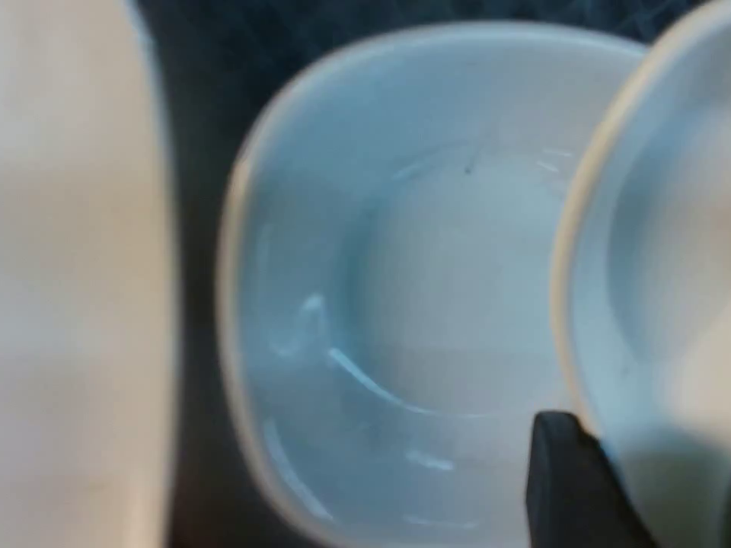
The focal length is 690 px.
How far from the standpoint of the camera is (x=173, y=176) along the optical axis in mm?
163

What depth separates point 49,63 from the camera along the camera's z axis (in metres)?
0.152

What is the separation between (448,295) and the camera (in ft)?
0.583

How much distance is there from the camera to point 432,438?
18.5 cm

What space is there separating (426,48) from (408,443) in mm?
100

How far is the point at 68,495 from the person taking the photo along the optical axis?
0.177 m

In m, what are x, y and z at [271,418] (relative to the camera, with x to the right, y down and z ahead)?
(-0.024, 0.037, 0.176)

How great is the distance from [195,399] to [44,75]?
82mm

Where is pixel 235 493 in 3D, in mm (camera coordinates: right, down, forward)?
(-34, 58, 184)

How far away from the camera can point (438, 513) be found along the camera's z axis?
182 millimetres

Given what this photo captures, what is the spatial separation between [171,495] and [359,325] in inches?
2.59

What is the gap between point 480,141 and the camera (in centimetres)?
16.7

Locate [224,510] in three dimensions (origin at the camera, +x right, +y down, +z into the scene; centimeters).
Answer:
(-3.7, 6.3, 18.4)

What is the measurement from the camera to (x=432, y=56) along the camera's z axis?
152mm

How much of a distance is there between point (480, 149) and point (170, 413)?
3.95 inches

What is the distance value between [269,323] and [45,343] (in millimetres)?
52

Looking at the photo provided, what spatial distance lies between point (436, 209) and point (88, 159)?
82 millimetres

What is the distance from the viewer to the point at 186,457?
180mm
